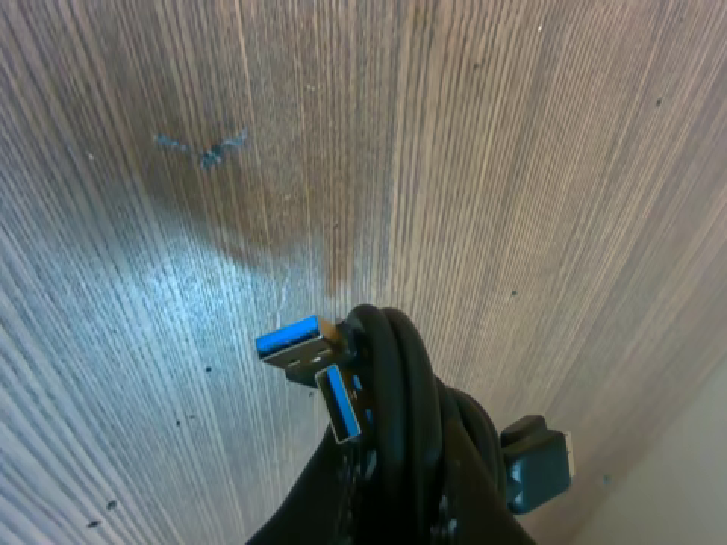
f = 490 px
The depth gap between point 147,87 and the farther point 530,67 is 3.6 centimeters.
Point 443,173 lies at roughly 18.2 centimeters from the camera.
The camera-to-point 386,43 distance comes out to 14.3 centimeters.
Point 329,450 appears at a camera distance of 7.9 centimeters.
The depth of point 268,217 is 16.8 centimeters.
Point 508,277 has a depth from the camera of 24.1 centimeters.
